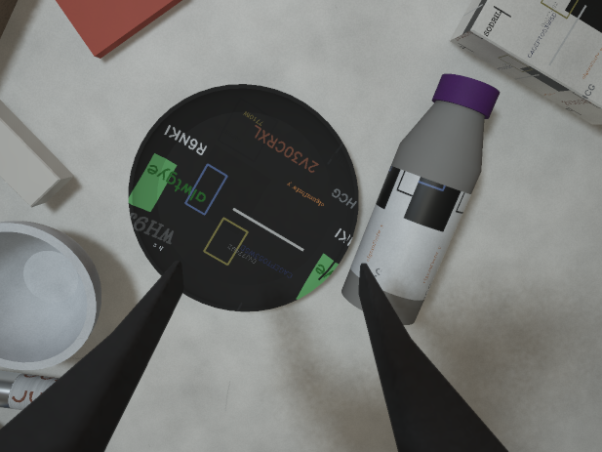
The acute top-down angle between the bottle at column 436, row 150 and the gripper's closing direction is 71 deg.
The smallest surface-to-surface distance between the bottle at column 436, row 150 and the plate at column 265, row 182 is 0.6 centimetres.
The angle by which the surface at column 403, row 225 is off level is 28 deg.
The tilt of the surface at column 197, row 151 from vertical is 90 deg.
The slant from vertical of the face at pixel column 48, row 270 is 90 deg.
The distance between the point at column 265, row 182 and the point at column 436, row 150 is 9.5 centimetres.
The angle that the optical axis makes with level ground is 77 deg.
